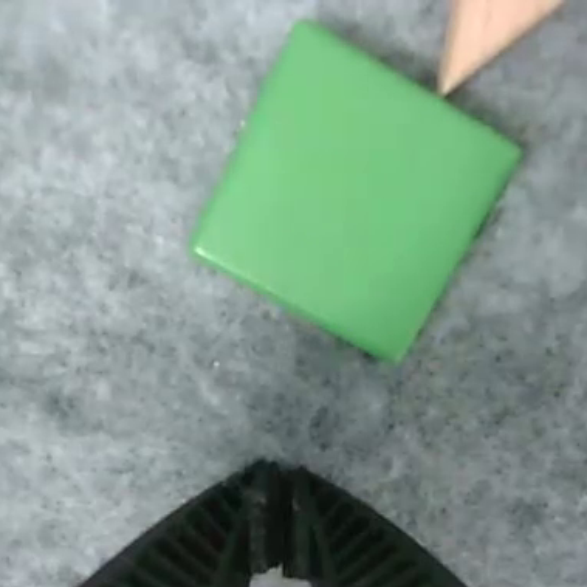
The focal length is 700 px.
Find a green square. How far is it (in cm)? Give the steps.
Position in the image: (358, 186)
Endpoints: (285, 306), (413, 83)
Apparent span = sqrt((413 - 285)^2 + (306 - 83)^2) = 257 px
Real span: about 3.4 cm
Depth = focal length * real span / apparent span = 700 * 3.4 / 257 = 9.3 cm
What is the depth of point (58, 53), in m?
0.10
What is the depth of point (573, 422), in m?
0.12
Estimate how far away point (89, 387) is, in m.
0.11
